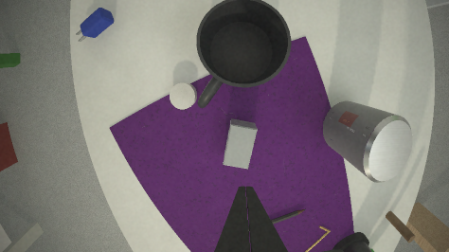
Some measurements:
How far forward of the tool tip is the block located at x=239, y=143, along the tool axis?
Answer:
2.7 inches
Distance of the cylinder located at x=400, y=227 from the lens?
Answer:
10.5 inches
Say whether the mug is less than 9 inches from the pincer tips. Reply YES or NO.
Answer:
YES
